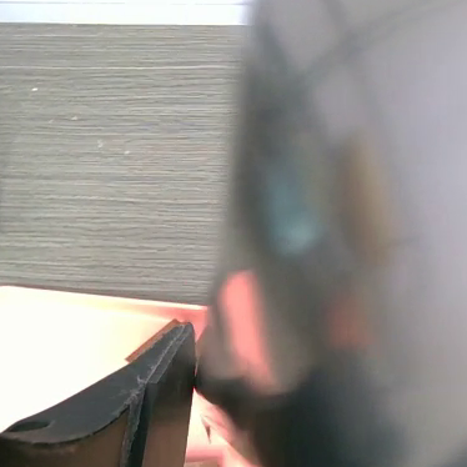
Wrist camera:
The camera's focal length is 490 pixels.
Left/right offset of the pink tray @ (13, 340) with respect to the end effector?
left 155 millimetres

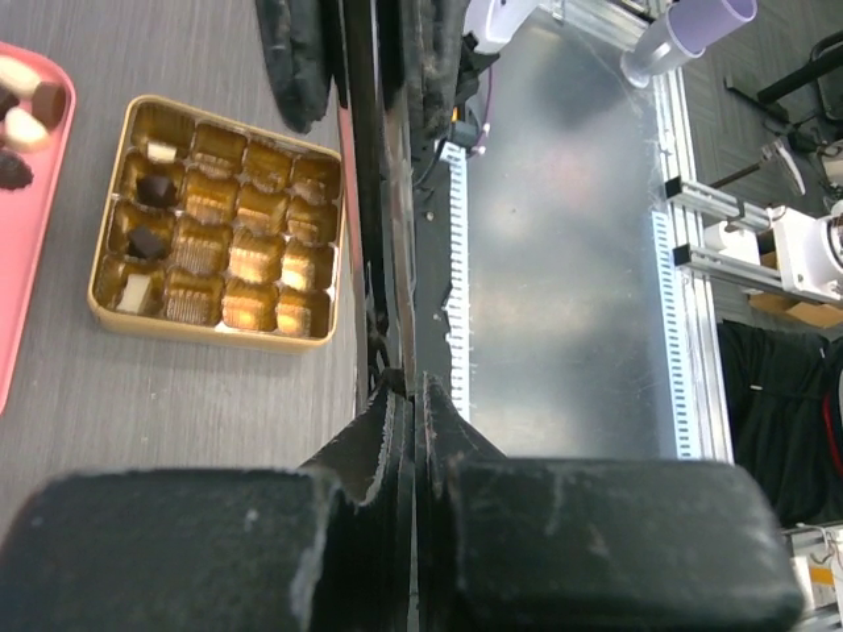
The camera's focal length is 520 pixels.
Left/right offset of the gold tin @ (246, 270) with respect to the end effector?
left 149 millimetres

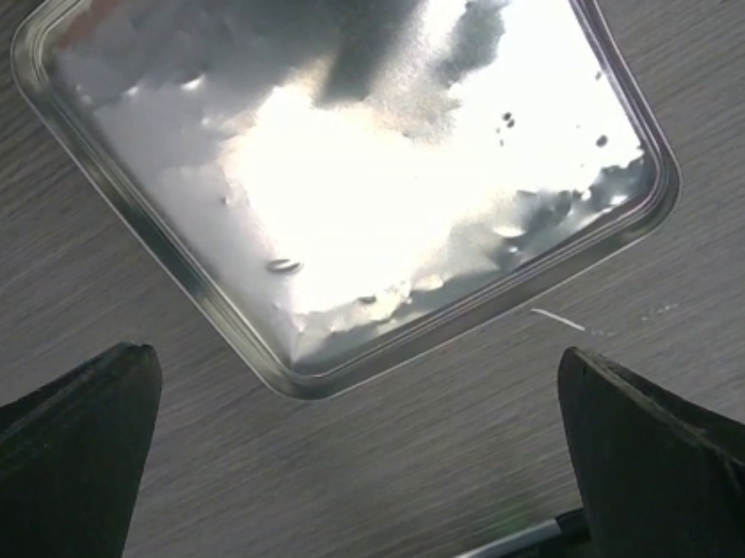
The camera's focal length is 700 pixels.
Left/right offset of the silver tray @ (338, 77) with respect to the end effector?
left 8 millimetres

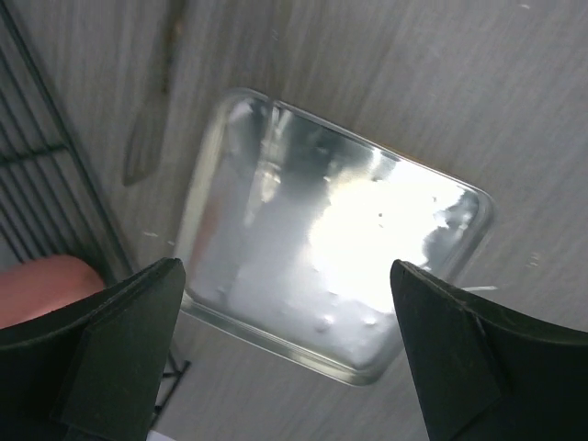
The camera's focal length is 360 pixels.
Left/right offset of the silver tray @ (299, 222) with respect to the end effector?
right 7 millimetres

